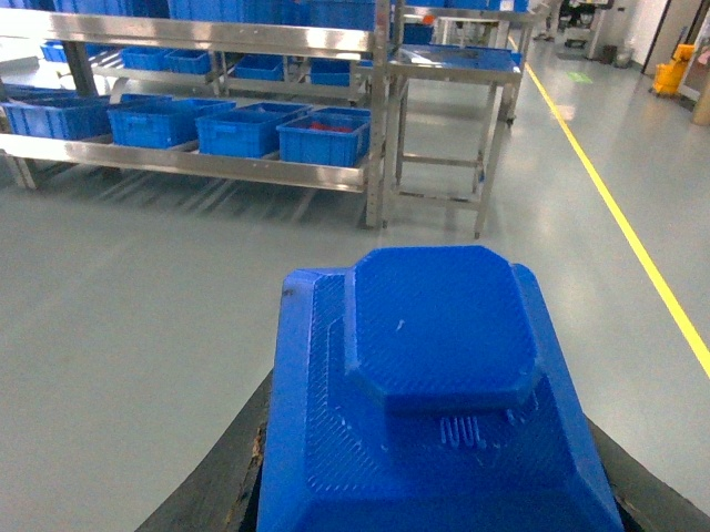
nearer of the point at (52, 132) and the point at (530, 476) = The point at (530, 476).
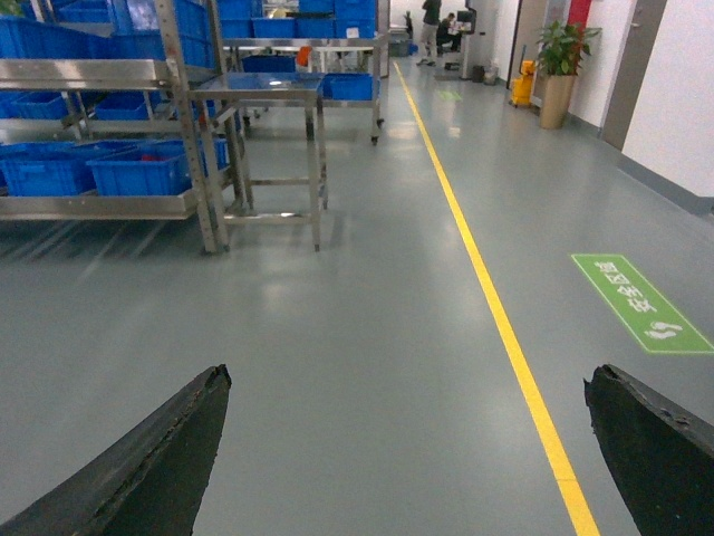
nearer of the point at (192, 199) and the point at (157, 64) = The point at (157, 64).
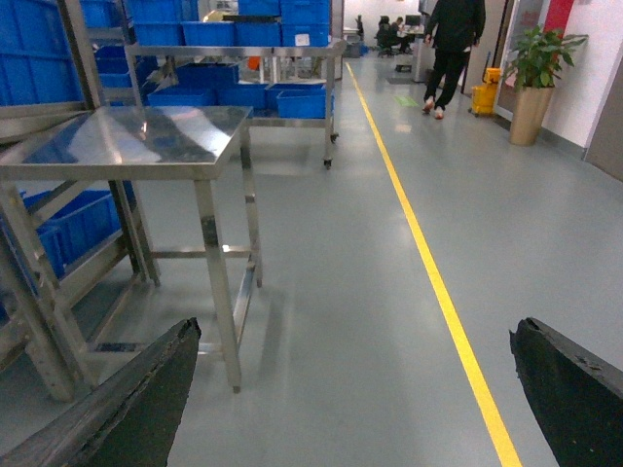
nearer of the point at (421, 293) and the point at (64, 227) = The point at (64, 227).
